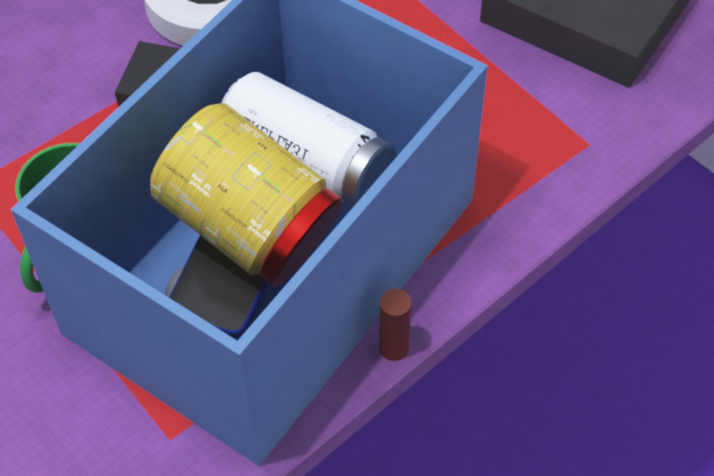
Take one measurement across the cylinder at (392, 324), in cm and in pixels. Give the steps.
Actual span ≈ 2.2 cm
Opposite edges: (379, 324), (409, 325)
Apparent span = √((409 - 379)² + (325 - 324)²) = 30 px
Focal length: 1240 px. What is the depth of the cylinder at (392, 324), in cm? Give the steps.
Distance = focal length × actual span / apparent span = 1240 × 2.2 / 30 = 90.9 cm
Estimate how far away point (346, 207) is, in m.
1.058
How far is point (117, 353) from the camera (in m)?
0.938
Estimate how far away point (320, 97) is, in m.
1.080
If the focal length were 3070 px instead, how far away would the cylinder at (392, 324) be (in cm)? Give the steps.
Distance = focal length × actual span / apparent span = 3070 × 2.2 / 30 = 225.1 cm
